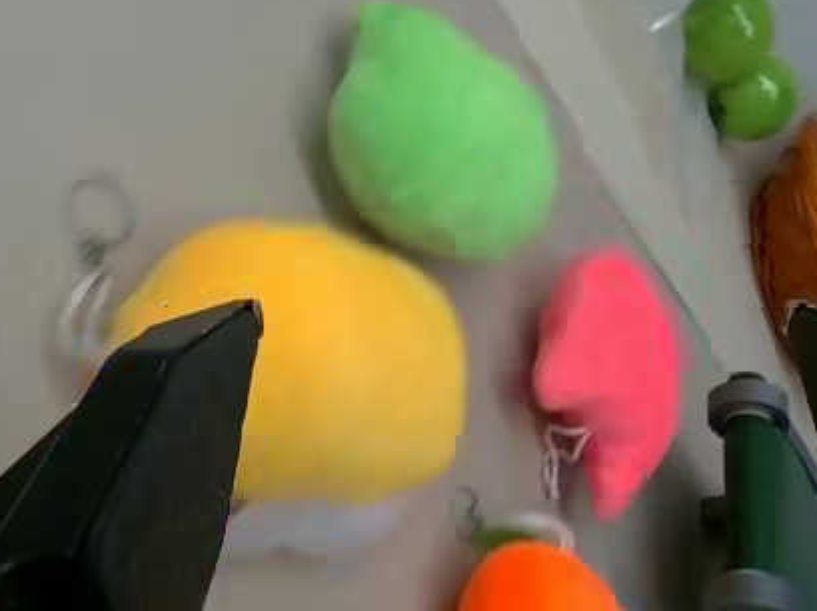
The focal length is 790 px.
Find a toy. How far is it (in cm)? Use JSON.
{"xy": [444, 154], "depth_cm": 23.4}
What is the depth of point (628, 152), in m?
0.487
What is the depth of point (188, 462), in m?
0.077
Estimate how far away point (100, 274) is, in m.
0.175
